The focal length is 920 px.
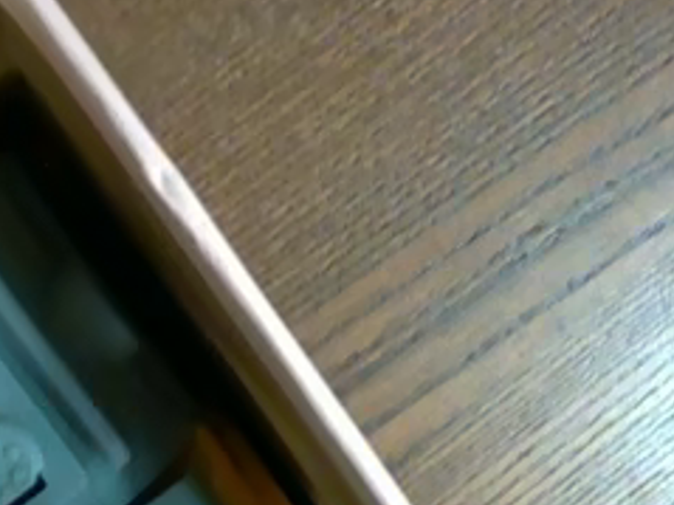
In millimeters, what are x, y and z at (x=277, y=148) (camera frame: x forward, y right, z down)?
(190, -13, -21)

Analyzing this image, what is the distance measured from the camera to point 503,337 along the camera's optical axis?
0.200 metres

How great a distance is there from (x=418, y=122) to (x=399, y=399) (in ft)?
0.186

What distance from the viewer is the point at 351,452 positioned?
0.277 feet

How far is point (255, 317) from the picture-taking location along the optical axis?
82 mm

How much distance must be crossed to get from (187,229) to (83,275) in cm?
4.3

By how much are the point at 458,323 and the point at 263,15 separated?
74 mm

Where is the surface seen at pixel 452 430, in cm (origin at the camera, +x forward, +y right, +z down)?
(19.6, 2.3, 3.7)

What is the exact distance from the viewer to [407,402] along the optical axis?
0.194 metres

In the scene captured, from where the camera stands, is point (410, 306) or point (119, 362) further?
point (410, 306)

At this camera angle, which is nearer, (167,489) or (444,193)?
(167,489)

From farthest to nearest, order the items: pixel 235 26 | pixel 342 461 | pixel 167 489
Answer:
pixel 235 26 → pixel 167 489 → pixel 342 461

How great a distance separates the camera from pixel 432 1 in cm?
19.9

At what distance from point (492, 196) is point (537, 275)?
0.019 m

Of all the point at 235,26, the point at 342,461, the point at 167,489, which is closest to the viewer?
the point at 342,461

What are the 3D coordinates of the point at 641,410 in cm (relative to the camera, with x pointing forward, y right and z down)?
(20.7, 6.2, 3.4)

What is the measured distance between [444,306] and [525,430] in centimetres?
3.1

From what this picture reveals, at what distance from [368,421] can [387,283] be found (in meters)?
0.029

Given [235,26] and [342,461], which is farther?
[235,26]

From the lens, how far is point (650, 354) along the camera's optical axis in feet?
0.683

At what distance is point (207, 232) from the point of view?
0.266 feet

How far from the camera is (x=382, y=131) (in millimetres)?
196

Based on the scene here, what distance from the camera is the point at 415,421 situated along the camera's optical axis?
0.195 metres
